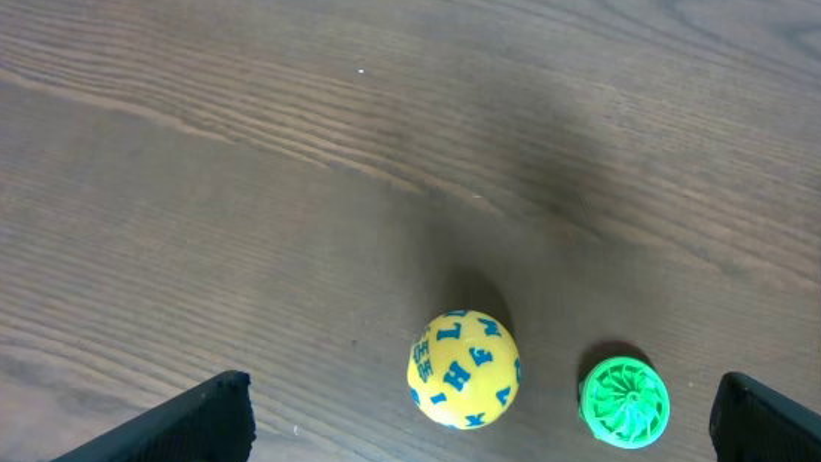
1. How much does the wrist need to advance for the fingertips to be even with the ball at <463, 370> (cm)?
12.2 centimetres
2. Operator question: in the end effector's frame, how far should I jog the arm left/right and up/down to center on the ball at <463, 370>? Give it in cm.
Left: 0.6 centimetres / down: 10.5 centimetres
